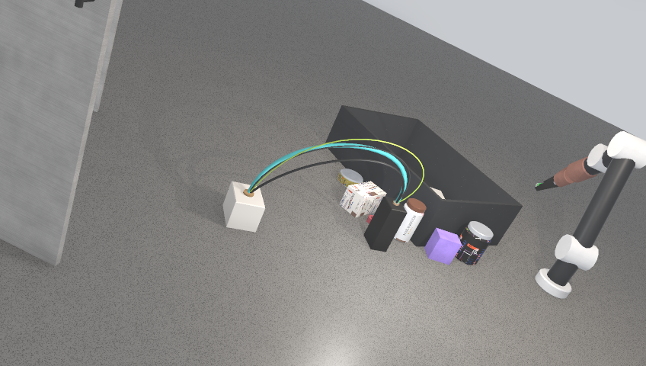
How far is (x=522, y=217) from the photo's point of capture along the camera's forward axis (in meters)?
2.197

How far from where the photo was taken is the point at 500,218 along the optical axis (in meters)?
1.768

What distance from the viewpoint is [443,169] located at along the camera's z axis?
2063mm

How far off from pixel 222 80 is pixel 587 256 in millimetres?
1493

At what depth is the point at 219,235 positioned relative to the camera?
129.0 cm

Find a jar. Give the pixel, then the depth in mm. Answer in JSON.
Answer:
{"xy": [474, 242], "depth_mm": 1619}

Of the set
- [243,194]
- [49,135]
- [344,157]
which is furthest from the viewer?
[344,157]

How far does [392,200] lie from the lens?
58.84 inches

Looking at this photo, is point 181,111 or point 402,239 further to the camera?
point 181,111

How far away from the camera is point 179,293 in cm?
107.6

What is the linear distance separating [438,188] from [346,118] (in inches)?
18.27

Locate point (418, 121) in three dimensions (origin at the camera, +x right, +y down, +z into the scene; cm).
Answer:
(38.9, -24.9, 218.5)

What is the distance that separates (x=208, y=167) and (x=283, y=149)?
37.4 cm

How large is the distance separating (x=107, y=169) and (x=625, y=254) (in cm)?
209.9

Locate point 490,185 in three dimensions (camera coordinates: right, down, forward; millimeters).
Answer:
(588, 9, 1888)

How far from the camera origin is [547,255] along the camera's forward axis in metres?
1.964

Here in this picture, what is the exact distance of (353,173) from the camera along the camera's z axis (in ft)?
5.993

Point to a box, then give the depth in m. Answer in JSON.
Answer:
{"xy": [362, 198], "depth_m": 1.609}

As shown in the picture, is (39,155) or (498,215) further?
(498,215)

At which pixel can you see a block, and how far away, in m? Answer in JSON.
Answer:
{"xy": [442, 246], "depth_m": 1.578}
